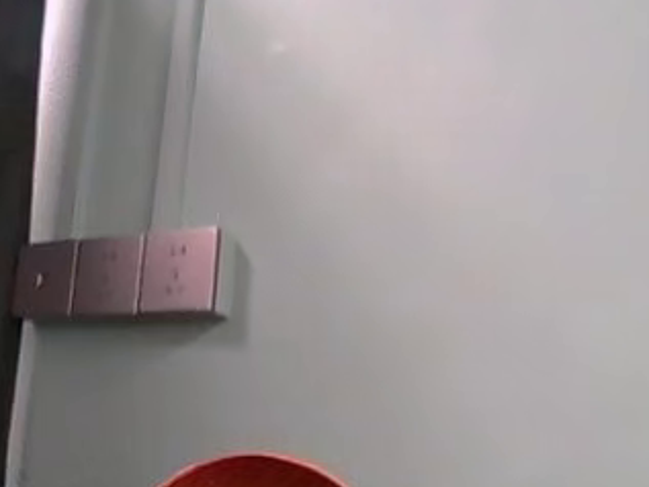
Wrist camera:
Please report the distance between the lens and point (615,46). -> That's 29.1 inches.
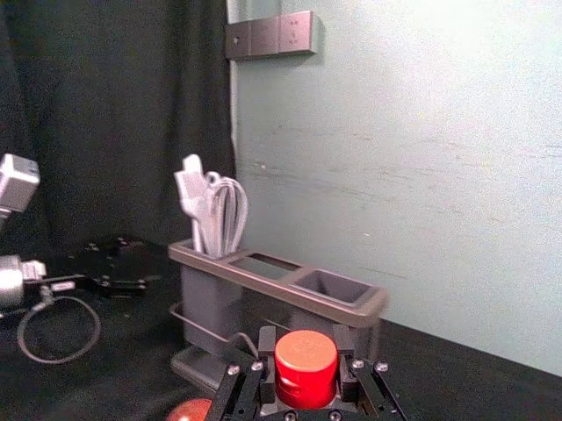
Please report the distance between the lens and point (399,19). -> That's 28.4 inches.
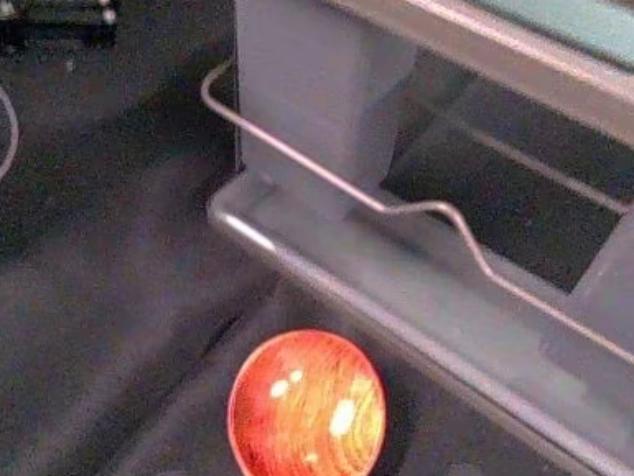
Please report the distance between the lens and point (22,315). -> That's 11.4 inches.
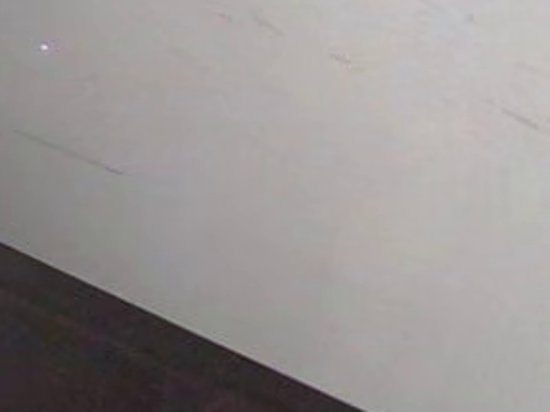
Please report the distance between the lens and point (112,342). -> That's 15.1 inches.
